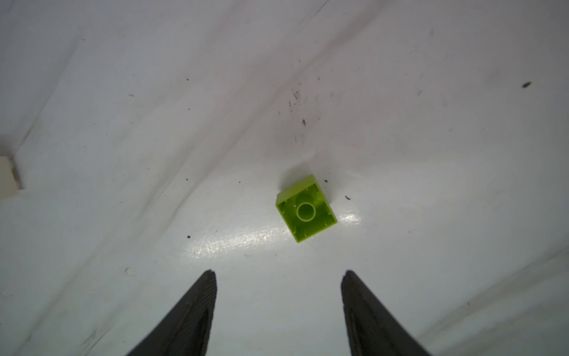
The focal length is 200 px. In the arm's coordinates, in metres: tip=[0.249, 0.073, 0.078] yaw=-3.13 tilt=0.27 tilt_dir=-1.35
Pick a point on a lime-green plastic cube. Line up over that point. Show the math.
Lime-green plastic cube: at (303, 206)
Going straight down, the gripper lands at: (284, 220)
Offset right in the picture ~ 0.014 m
Offset up in the picture ~ 0.017 m
Picture right, in the arm's axes = (cos(yaw), sin(yaw)) = (cos(-3.13), sin(-3.13)) = (-1.000, -0.012)
Picture up, in the arm's axes = (-sin(yaw), cos(yaw)) = (0.012, -1.000)
Move = offset right * picture right + offset up * picture up = 0.014 * (-1.000, -0.012) + 0.017 * (0.012, -1.000) = (-0.014, -0.017) m
New position = tip + move = (0.249, 0.073) + (-0.014, -0.017) = (0.235, 0.056) m
Distance to move = sqrt((-0.014)**2 + (-0.017)**2) = 0.022 m
Lined up already (within 0.02 m)? 0.022 >= 0.02, so no
